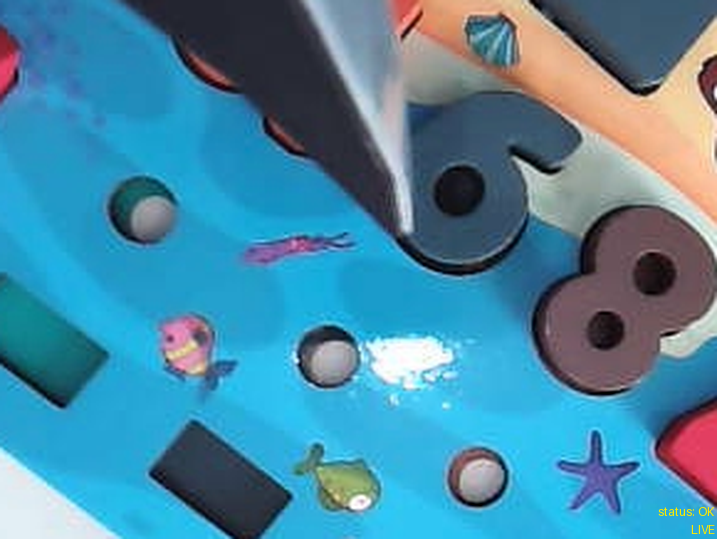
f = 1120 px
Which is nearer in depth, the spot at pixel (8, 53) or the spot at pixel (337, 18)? the spot at pixel (337, 18)
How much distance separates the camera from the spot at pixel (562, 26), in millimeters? approximately 230 millimetres
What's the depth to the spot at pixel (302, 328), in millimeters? approximately 226 millimetres
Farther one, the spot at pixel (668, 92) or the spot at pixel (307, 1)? the spot at pixel (668, 92)
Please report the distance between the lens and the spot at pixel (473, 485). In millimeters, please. approximately 228 millimetres
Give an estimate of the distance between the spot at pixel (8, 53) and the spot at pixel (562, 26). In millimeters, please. approximately 105 millimetres
